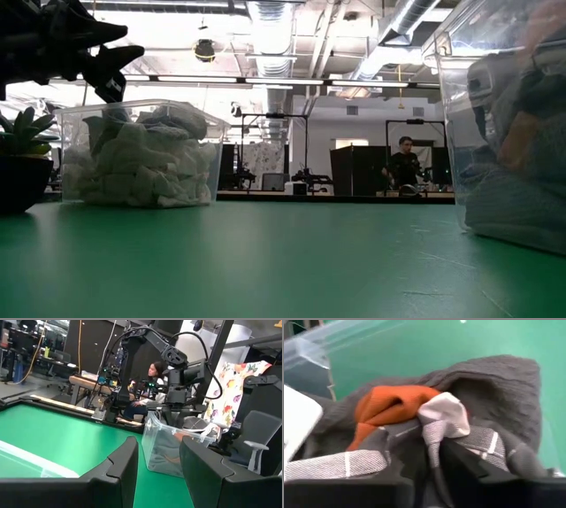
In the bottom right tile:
alignment offset from the gripper's centerline to the rust orange towel @ <388, 403>	left by 28 mm; up by 28 mm
the rust orange towel @ <388, 403> camera depth	97 mm
